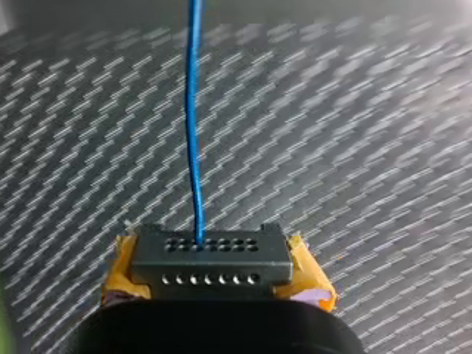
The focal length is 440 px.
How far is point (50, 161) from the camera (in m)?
0.34
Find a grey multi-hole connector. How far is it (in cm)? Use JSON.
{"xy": [233, 267], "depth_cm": 11.4}
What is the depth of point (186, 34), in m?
0.28
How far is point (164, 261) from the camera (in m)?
0.11
